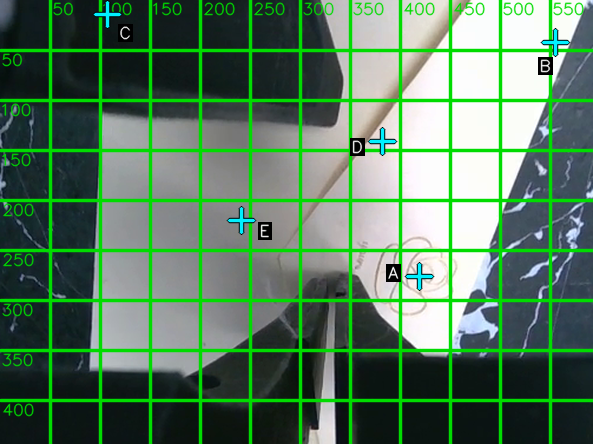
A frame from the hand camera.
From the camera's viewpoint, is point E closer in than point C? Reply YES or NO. NO
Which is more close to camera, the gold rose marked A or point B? point B
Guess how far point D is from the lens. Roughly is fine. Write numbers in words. thirteen centimetres
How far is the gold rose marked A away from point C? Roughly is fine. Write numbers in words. eleven centimetres
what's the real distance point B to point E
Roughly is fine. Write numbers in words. nine centimetres
